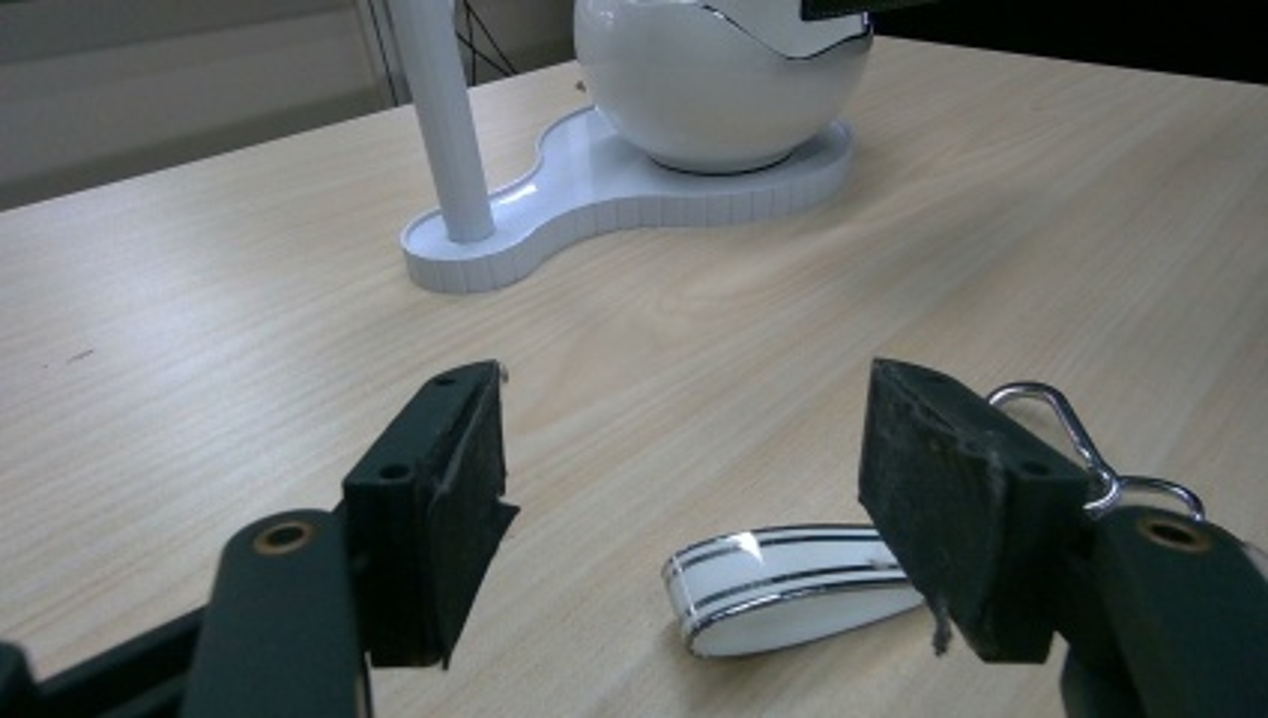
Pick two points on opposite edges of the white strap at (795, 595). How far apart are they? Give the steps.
Actual span ~ 2.3 cm
Endpoints: (778, 527), (806, 640)
Span in the image = sqrt((806 - 778)**2 + (640 - 527)**2) = 116 px
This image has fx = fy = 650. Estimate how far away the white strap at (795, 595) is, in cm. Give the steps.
Distance = focal length * actual span / span in the image = 650 * 2.3 / 116 = 12.9 cm
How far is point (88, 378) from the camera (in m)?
0.224
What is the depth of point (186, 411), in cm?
20.7
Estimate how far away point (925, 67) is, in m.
0.498
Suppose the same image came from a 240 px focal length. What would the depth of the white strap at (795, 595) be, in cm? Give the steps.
Distance = focal length * actual span / span in the image = 240 * 2.3 / 116 = 4.8 cm
